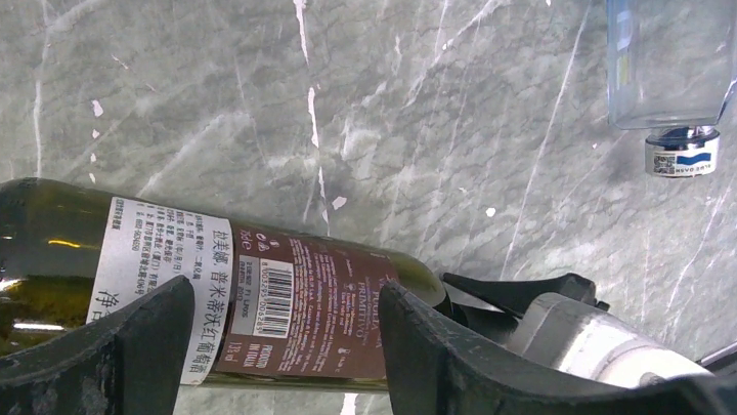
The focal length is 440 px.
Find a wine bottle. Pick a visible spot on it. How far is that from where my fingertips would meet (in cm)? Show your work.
Where the fingertips would meet: pixel (284, 284), depth ~ 14.9 cm
Wine bottle: pixel (73, 247), depth ~ 14.2 cm
Ahead = object depth - fingertip depth = 14.2 - 14.9 = -0.7 cm
Right of the fingertips ~ -6.8 cm
Down from the fingertips ~ -1.3 cm
Straight-line distance = sqrt(ahead**2 + right**2 + down**2) = sqrt((-0.7)**2 + (-6.8)**2 + (-1.3)**2) = 7.0 cm
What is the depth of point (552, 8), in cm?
26.7
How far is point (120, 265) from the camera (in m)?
0.15
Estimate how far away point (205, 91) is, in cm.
20.7
